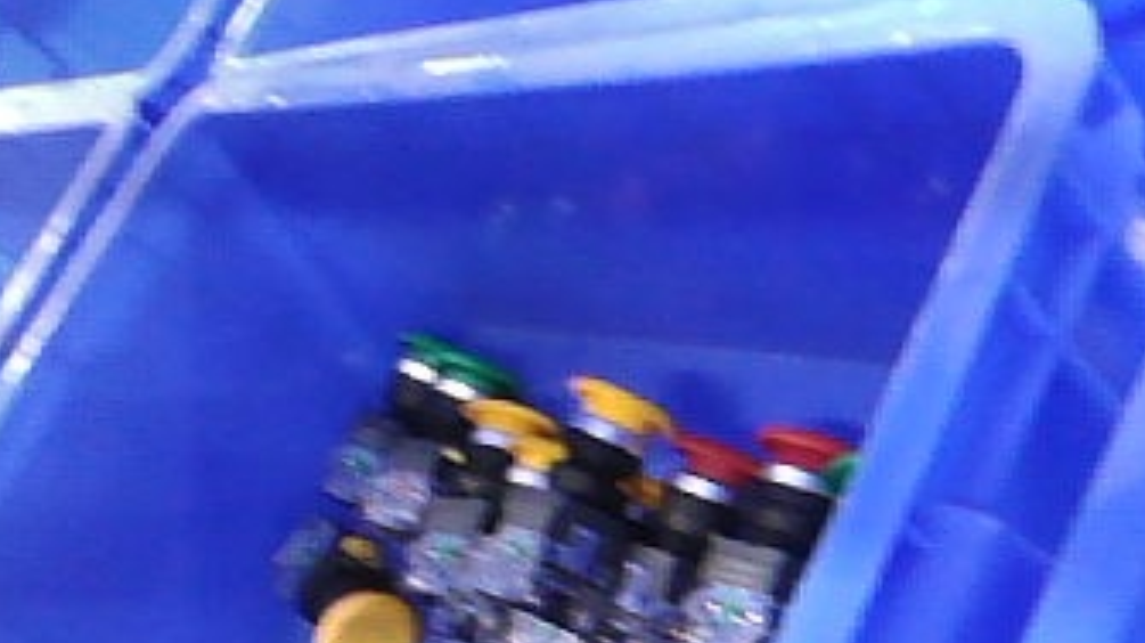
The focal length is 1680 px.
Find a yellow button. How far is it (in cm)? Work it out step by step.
Location: (370, 631)
Endpoints: (316, 637), (418, 637)
Apparent size = 418 − 316 = 102 px
True size ≈ 3.9 cm
Depth = focal length × true size ÷ apparent size = 1680 × 3.9 ÷ 102 = 64.2 cm
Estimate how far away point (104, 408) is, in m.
0.646
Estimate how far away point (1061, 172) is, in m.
0.333
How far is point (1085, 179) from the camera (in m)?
0.340
